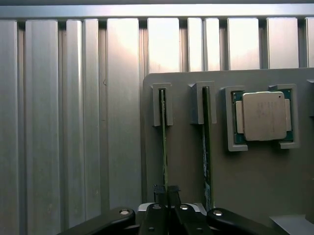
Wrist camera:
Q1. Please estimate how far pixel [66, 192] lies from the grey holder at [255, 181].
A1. 18.1 centimeters

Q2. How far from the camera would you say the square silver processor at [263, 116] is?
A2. 16.9 centimeters

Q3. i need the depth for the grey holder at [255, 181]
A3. 18.2 centimeters

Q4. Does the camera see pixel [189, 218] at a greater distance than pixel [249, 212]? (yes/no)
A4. no

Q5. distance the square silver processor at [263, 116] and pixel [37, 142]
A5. 21.0 centimeters

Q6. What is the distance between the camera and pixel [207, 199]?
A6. 17.2 centimeters

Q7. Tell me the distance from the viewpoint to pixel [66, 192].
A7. 18.4 centimeters

